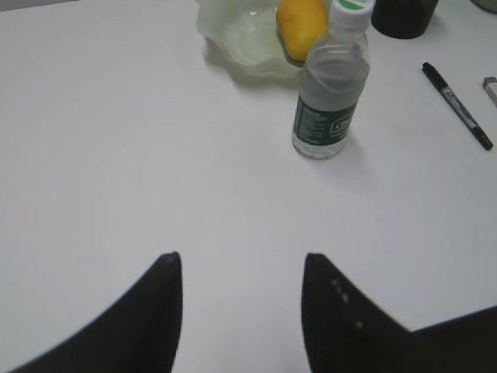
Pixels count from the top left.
| gripper lateral delta to the bottle cap | right 3.4in |
| Image vertical correction to aim the jaws at the bottle cap | up |
